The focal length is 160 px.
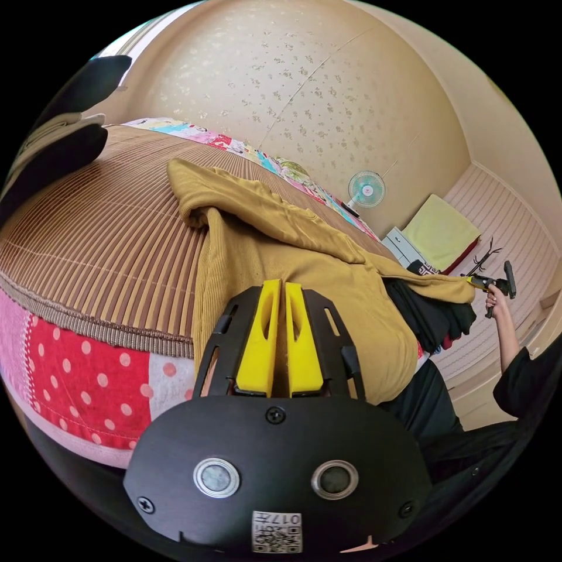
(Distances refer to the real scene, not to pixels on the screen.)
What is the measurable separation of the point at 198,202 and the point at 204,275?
0.10 m

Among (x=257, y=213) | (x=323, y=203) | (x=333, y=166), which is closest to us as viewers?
(x=257, y=213)

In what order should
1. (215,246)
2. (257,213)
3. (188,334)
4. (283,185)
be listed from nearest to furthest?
(188,334), (215,246), (257,213), (283,185)

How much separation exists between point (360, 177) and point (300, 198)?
1.37 metres

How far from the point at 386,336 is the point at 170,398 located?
1.181 feet

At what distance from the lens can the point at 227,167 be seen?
48.8 cm

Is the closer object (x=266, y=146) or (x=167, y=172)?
(x=167, y=172)

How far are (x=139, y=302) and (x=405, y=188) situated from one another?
316.8cm

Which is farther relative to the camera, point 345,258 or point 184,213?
point 345,258

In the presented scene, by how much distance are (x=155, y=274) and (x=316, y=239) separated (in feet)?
1.10

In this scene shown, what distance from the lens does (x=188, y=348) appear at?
11.6 centimetres

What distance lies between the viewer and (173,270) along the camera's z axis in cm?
14.7

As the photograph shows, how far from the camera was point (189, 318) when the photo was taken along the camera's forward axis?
130 millimetres

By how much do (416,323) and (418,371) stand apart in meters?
0.19

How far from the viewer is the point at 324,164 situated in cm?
160.2

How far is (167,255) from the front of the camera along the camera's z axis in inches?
6.03

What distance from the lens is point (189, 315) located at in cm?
13.2

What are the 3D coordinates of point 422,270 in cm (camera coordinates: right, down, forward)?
(66.8, -8.2, 62.5)

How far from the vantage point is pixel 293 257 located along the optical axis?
0.943ft

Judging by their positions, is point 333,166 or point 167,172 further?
point 333,166

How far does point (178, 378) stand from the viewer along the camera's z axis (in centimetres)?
10.0

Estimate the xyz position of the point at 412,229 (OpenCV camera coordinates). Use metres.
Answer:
(2.311, -1.041, 2.317)

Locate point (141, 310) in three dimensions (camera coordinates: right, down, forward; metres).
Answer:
(-0.119, 0.019, 0.106)
